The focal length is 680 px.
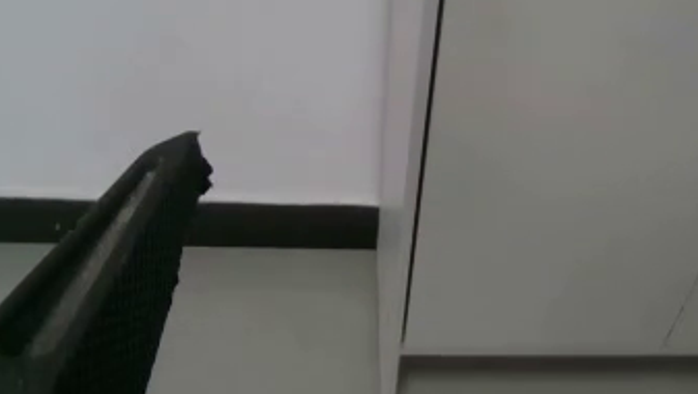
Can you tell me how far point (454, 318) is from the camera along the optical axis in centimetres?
49.6

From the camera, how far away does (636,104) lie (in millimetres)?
375

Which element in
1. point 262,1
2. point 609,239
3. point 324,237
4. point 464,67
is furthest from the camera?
point 324,237

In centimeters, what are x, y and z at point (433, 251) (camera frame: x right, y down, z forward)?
(5.8, 3.7, 44.9)

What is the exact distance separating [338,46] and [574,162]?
0.27 metres

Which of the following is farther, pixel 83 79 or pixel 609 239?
pixel 83 79

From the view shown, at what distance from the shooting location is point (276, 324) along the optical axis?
0.66 meters

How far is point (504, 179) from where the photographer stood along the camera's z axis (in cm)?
41.0

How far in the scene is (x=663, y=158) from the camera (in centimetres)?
39.8

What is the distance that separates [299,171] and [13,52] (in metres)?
0.27

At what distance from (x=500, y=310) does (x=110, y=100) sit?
1.298ft

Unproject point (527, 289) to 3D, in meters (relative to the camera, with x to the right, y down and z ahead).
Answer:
(0.129, 0.067, 0.478)

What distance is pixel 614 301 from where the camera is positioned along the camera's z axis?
0.49 metres

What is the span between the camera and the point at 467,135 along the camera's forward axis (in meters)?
0.39

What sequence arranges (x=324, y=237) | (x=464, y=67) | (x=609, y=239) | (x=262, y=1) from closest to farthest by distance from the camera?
(x=464, y=67) → (x=609, y=239) → (x=262, y=1) → (x=324, y=237)

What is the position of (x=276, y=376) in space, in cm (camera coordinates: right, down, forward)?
(-6.5, 16.3, 62.2)

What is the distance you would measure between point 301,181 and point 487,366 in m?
0.26

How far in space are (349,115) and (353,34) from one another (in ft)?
0.27

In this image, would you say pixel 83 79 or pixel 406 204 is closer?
pixel 406 204

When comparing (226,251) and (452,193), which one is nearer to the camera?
(452,193)

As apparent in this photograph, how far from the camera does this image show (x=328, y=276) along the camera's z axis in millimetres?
697

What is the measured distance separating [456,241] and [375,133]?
0.23 meters

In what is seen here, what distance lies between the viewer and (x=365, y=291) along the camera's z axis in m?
0.69
